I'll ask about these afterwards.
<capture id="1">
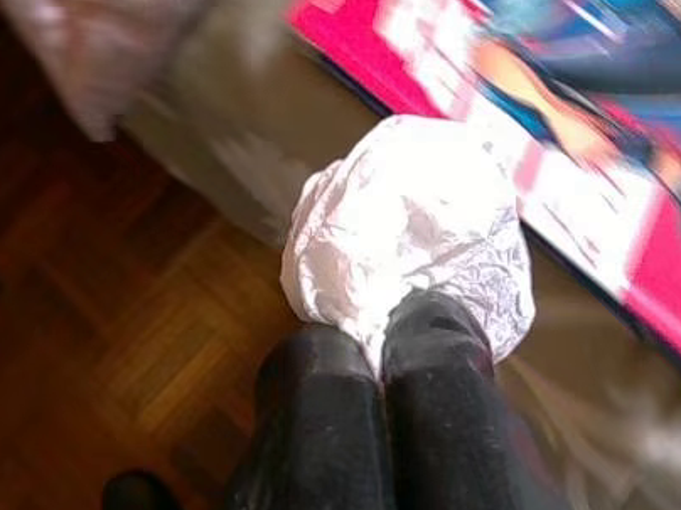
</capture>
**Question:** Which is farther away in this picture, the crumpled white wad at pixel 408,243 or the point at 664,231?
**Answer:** the point at 664,231

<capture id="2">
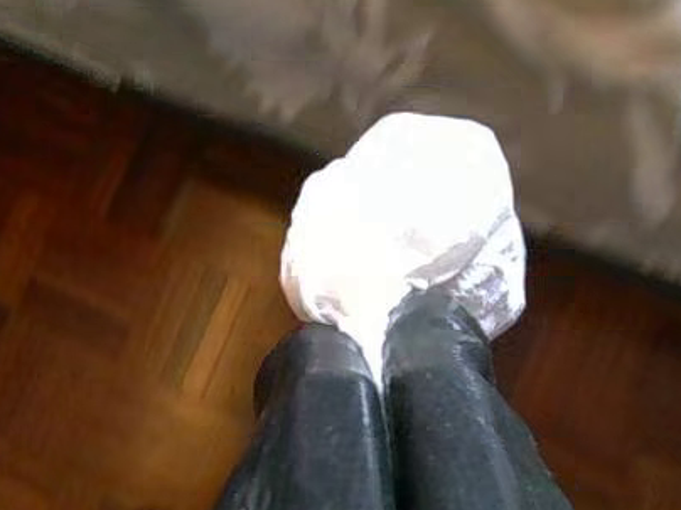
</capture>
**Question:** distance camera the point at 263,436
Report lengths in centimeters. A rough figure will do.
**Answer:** around 7cm

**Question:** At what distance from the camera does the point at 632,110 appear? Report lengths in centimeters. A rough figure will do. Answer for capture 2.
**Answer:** around 27cm

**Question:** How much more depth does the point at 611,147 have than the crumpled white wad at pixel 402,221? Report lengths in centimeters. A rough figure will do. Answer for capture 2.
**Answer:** around 20cm

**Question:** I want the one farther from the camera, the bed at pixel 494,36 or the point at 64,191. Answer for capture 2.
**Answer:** the point at 64,191

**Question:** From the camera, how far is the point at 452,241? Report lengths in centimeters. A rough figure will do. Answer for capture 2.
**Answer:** around 10cm

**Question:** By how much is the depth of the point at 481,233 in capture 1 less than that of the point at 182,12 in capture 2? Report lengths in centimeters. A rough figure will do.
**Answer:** 25cm

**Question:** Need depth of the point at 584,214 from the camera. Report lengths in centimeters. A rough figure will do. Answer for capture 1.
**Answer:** around 22cm

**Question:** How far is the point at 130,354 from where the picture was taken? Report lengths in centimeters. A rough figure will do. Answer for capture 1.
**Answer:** around 70cm

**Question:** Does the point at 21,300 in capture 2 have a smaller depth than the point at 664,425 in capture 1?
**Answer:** no

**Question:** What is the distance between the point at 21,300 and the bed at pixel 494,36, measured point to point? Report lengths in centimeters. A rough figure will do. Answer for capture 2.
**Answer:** around 68cm

